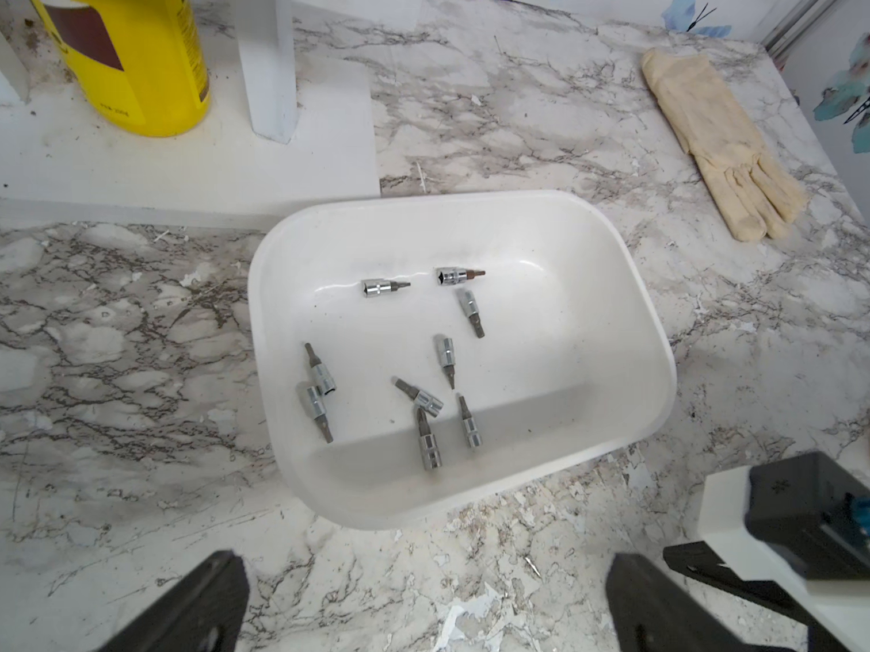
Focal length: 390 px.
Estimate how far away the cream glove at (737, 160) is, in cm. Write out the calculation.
Real size ≈ 23.3 cm
Endpoints: (678, 57), (782, 236)
Size in the image = √((782 − 678)² + (236 − 57)²) = 207 px
Distance from the camera = focal length × real size ÷ size in the image = 390 × 23.3 ÷ 207 = 43.9 cm
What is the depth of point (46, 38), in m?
0.255
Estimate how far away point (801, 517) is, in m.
0.133
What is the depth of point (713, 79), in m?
0.473
